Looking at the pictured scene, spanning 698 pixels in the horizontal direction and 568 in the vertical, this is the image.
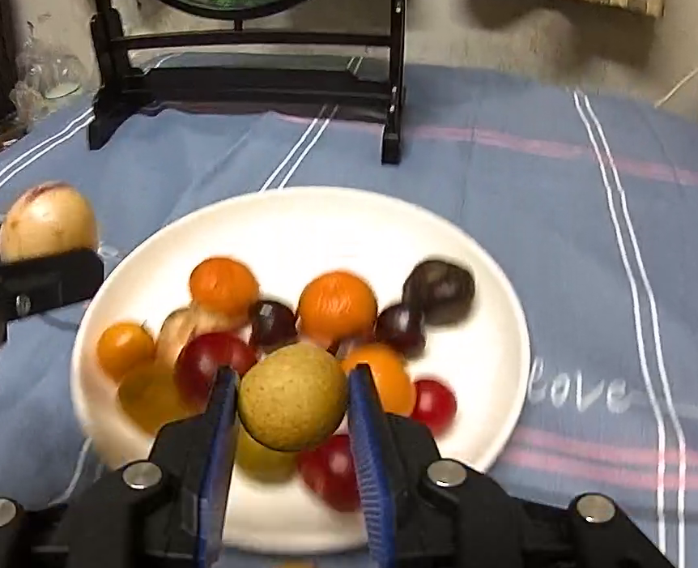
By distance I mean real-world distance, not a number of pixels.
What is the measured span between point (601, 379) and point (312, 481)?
183 millimetres

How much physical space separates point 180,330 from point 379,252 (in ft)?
0.489

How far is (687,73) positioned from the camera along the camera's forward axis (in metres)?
0.881

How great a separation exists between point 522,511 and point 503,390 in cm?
18.0

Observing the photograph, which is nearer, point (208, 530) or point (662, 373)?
point (208, 530)

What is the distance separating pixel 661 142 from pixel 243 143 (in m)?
0.478

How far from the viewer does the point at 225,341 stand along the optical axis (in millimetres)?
227

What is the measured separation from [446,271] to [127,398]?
0.196 metres

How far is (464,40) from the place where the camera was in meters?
1.017

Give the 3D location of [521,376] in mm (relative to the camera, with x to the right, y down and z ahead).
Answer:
(90, 48, 245)

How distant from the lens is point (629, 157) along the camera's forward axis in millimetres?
452

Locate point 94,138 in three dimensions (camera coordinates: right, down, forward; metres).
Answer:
(-0.293, -0.168, 0.505)

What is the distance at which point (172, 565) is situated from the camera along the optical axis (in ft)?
0.207

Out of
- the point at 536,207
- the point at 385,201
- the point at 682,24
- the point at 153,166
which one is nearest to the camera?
the point at 385,201

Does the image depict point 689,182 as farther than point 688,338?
Yes

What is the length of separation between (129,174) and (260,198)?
170mm

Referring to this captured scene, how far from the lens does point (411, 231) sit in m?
0.342

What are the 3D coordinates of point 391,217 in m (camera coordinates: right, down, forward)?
(0.030, -0.047, 0.350)

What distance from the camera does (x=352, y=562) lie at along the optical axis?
8.07 inches

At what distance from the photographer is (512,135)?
0.489m

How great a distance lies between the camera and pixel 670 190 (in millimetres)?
411

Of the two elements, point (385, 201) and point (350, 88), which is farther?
point (350, 88)

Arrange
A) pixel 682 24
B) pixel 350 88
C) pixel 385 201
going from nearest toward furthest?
1. pixel 385 201
2. pixel 350 88
3. pixel 682 24
